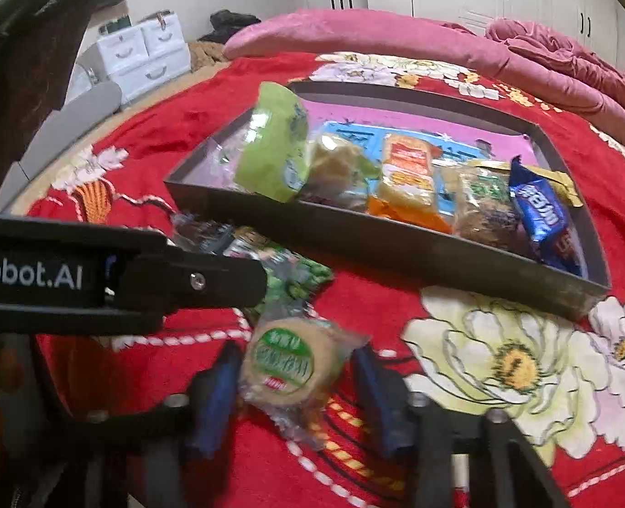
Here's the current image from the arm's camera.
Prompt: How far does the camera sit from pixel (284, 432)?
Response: 9.5 cm

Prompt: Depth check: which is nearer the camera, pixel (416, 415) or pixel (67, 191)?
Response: pixel (416, 415)

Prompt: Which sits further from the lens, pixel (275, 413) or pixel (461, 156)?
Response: pixel (461, 156)

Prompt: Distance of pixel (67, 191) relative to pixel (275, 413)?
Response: 38.2 cm

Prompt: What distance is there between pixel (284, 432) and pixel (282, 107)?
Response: 15.8 cm

